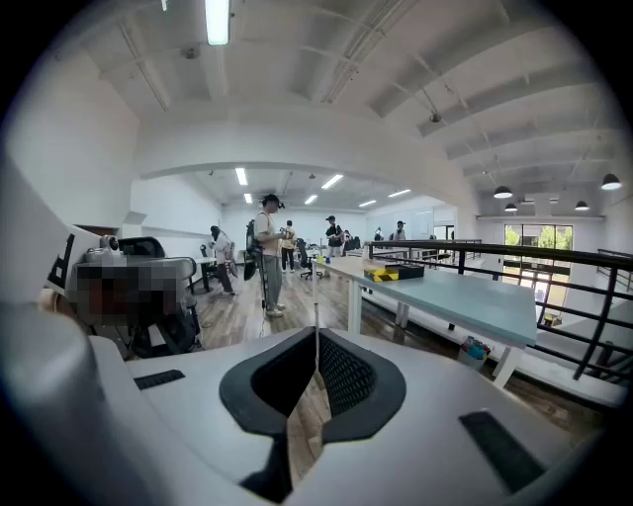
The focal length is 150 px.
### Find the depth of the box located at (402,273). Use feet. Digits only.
3.3

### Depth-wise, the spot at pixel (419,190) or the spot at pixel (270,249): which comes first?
spot at pixel (270,249)

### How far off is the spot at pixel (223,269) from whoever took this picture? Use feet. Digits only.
9.4

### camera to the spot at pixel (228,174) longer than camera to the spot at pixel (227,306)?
yes

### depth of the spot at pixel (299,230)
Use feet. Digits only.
18.9

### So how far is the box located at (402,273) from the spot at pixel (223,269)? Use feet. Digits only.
10.6

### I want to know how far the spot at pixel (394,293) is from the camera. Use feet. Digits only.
2.7

